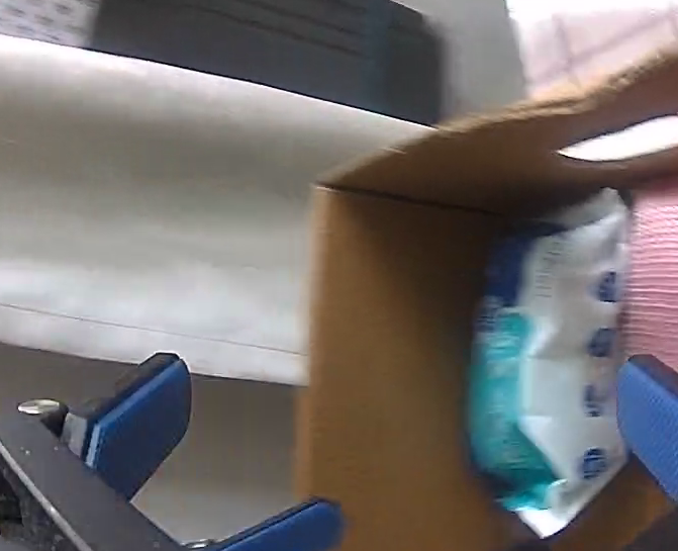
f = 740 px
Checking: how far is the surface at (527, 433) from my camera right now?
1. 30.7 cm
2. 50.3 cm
1

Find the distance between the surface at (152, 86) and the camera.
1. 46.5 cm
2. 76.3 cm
2

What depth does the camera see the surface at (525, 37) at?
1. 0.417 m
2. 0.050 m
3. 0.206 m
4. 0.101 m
1

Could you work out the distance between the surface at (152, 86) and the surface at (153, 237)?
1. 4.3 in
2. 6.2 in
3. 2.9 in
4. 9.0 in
2

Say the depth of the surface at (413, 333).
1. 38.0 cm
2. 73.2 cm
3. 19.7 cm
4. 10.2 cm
1

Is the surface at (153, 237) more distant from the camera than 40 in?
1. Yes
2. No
2

